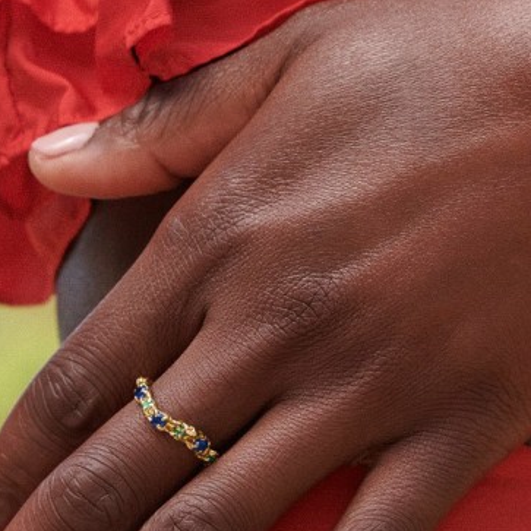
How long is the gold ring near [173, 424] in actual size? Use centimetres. Maybe 1.9 cm.
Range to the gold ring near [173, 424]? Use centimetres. The depth is 41.3 cm.
